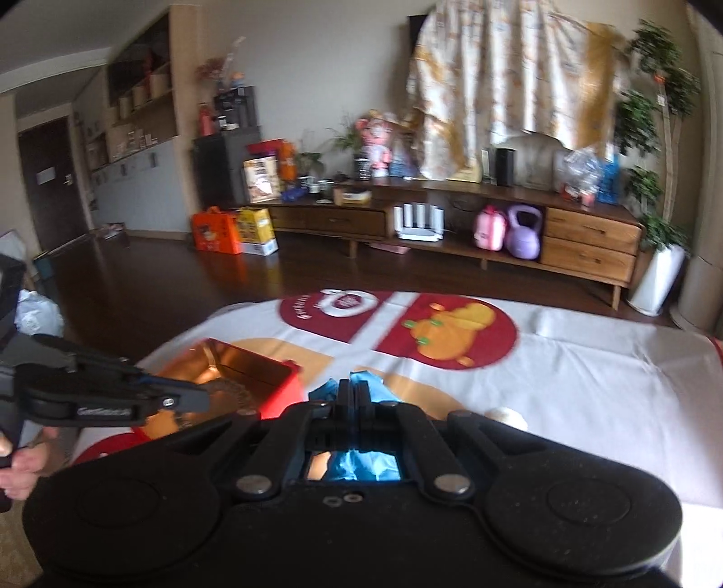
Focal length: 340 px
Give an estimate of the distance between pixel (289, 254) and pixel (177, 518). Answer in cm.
approx. 227.9 cm

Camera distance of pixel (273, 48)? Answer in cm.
approx. 186.6 cm

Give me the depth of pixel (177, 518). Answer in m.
approx. 0.042 m

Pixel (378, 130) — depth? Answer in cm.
approx. 181.8 cm

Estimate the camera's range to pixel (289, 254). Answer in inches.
approx. 88.5 in

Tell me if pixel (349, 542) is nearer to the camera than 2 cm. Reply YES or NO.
NO

